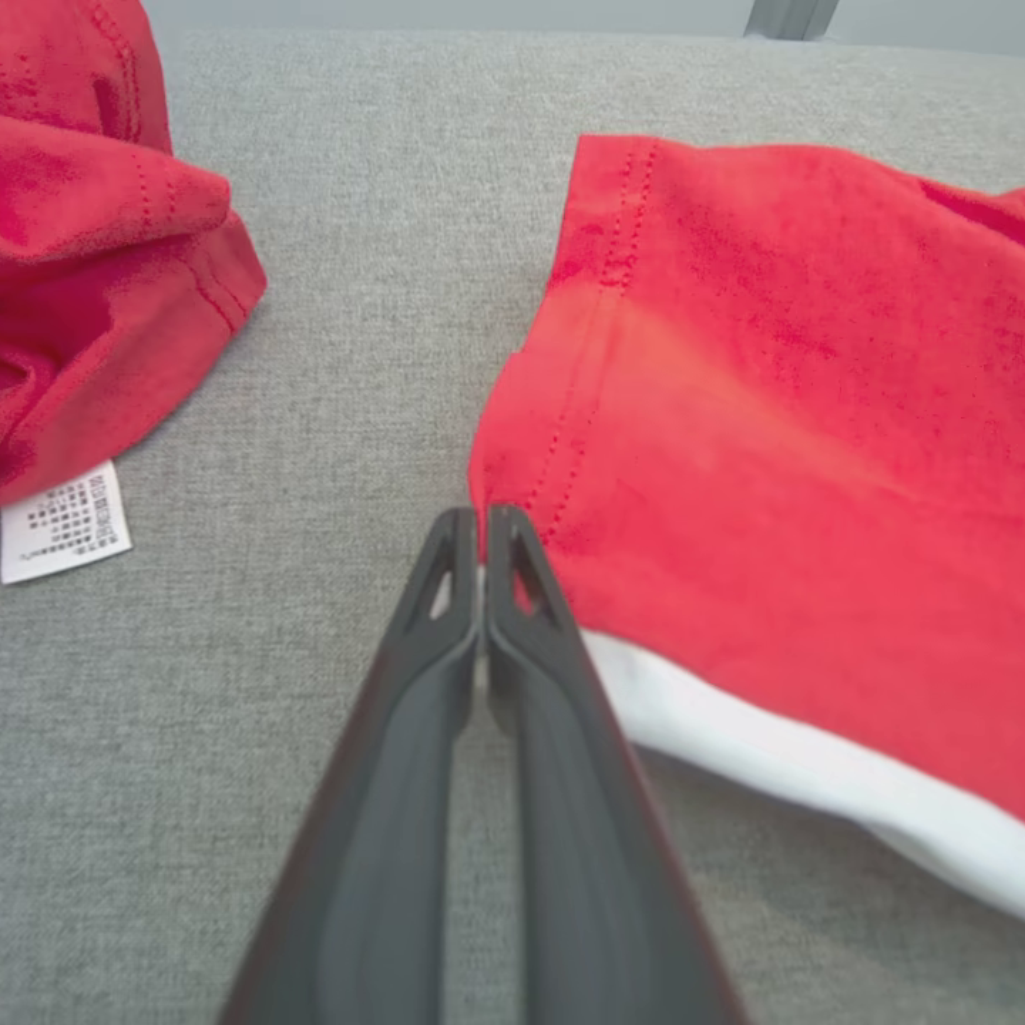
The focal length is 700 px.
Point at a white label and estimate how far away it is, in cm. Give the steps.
Pixel: (64, 524)
Endpoints: (2, 544), (122, 504)
Size in the image = sqrt((122 - 2)^2 + (544 - 504)^2) = 126 px
Physical size: about 2.6 cm
Depth = focal length * physical size / size in the image = 700 * 2.6 / 126 = 14.4 cm
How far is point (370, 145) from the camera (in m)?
0.233
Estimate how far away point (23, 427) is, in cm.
14.2
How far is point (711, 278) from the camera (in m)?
0.163
